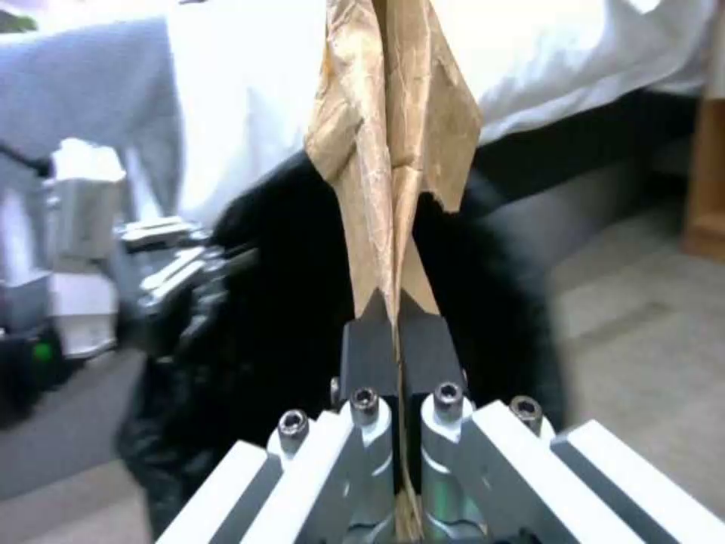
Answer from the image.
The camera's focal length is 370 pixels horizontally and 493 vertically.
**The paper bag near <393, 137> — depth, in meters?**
The range from the camera to the paper bag near <393, 137> is 0.127 meters.

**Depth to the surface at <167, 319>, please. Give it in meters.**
The range from the camera to the surface at <167, 319> is 0.240 meters.

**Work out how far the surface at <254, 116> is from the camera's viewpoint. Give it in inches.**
Seen from the camera, the surface at <254, 116> lies at a depth of 21.1 inches.

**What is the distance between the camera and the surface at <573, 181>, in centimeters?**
The surface at <573, 181> sits 89.9 centimeters from the camera.

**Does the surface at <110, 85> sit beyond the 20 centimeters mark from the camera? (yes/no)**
yes

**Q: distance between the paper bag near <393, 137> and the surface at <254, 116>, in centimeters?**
Straight-line distance, the paper bag near <393, 137> to the surface at <254, 116>: 45.9 centimeters.

